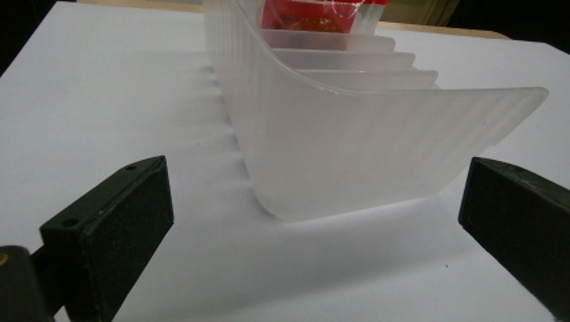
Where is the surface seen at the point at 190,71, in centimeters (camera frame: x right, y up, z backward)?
(-8.4, 8.0, -25.8)

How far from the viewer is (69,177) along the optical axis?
0.159 meters

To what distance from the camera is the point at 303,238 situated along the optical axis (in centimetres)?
15.6

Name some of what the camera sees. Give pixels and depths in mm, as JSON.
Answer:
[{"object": "tray", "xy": [348, 126], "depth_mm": 108}, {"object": "red packet", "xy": [316, 14], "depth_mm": 206}]

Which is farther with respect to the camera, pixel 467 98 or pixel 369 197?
pixel 369 197

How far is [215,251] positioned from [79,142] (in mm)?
114

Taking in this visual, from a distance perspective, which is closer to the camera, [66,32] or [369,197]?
[369,197]

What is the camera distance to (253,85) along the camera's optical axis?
5.05 inches

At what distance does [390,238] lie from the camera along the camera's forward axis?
0.548 feet

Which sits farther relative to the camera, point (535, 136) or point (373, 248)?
point (535, 136)

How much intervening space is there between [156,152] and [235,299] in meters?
0.105

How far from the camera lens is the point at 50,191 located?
151 millimetres

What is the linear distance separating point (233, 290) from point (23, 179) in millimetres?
128

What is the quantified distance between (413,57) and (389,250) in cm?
13.3

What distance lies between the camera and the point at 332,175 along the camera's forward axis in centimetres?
13.3

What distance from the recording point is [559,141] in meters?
0.294

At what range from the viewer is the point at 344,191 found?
14.8 cm

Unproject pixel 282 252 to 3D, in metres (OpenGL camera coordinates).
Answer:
(-0.001, -0.047, -0.148)
